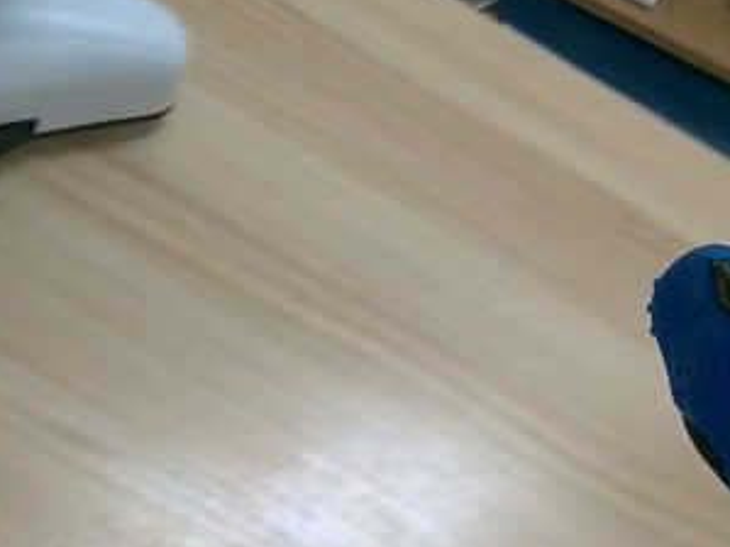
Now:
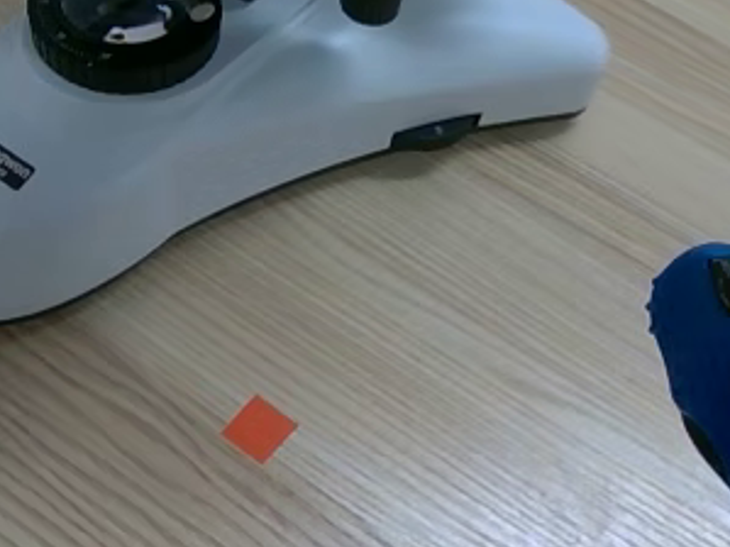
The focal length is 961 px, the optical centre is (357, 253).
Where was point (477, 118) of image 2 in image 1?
[31, 124]
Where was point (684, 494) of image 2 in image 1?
[247, 542]
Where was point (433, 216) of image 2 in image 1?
out of view
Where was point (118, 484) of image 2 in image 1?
out of view
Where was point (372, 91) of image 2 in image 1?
out of view
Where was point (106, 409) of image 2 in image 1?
out of view
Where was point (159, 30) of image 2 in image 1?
out of view
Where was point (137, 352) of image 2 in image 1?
out of view
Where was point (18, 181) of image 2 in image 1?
out of view
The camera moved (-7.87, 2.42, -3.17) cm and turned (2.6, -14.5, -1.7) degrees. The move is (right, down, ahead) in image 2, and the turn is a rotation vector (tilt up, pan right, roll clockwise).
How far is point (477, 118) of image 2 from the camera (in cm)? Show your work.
In image 1: (31, 124)
Lens distortion: small
With the camera's turn undone = (31, 124) rotated by (-2.6, 14.5, 1.7) degrees = (290, 168)
Shift in x = 290 - 477 = -187 px
Pixels from centre = 290 - 357 = -67 px
Depth = (focal length * move right - pixels from centre * move ahead) / shift = (961 * (-7.87) - (-67) * (-3.17)) / (-187) = (-7563.07 - 212.39) / (-187) = -7775.46 / (-187) = 41.6 cm
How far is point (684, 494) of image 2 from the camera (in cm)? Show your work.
In image 1: (247, 542)
Lens distortion: small
With the camera's turn undone = (247, 542) rotated by (-2.6, 14.5, 1.7) degrees = (482, 591)
Shift in x = 482 - 684 = -202 px
Pixels from centre = 482 - 357 = 125 px
Depth = (focal length * move right - pixels from centre * move ahead) / shift = (961 * (-7.87) - 125 * (-3.17)) / (-202) = (-7563.07 - (-396.25)) / (-202) = -7166.82 / (-202) = 35.5 cm
